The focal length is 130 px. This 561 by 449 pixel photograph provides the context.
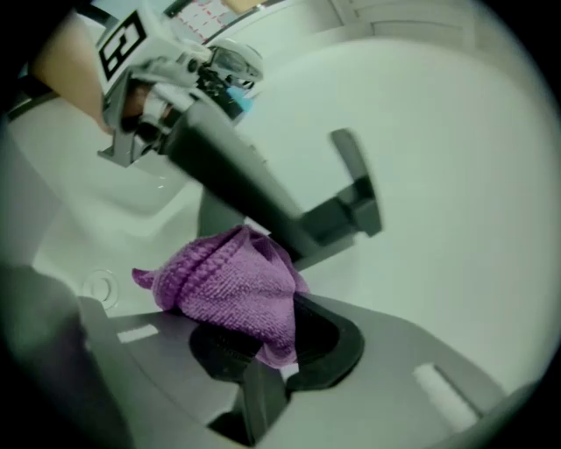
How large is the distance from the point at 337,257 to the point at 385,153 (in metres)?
0.186

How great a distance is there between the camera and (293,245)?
0.311 feet

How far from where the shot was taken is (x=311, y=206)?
20.7 centimetres

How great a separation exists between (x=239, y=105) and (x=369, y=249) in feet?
2.836

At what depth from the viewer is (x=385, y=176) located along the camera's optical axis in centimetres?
16.1

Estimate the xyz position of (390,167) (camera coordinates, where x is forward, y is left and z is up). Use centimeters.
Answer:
(16.0, -16.6, 8.5)

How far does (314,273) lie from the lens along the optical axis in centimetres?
17.0

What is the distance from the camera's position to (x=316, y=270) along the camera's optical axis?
0.556 feet

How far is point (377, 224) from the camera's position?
0.100 metres

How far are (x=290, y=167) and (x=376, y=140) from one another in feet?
0.567

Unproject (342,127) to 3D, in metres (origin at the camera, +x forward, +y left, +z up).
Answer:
(0.233, -0.131, 0.206)

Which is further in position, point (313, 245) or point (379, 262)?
point (379, 262)

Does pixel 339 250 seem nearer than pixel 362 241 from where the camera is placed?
Yes

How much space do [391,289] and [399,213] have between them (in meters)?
0.095

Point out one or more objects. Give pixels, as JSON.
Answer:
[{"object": "purple cloth", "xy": [232, 285]}]

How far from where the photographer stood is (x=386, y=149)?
0.171 m

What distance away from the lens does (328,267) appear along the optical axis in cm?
16.4

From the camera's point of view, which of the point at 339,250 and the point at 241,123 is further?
the point at 241,123
